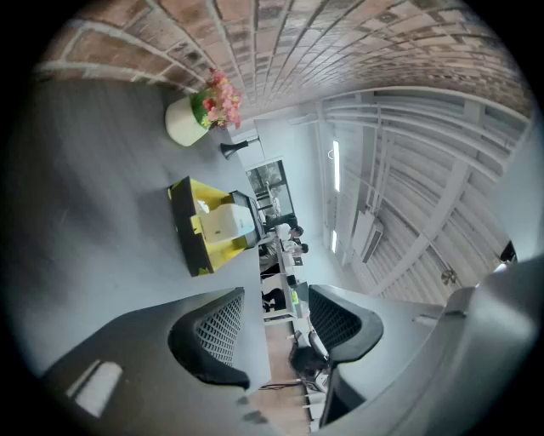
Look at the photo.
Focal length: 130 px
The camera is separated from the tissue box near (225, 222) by 282 mm.
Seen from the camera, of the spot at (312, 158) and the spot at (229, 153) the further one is the spot at (312, 158).
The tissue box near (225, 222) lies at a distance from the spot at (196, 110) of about 270 mm.
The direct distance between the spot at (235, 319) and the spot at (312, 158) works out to 3806 mm.
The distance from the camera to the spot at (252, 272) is 539 mm.
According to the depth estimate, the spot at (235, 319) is 87 mm from the camera.
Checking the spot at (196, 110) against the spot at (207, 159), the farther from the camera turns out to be the spot at (207, 159).
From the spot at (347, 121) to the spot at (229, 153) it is 2313 mm.
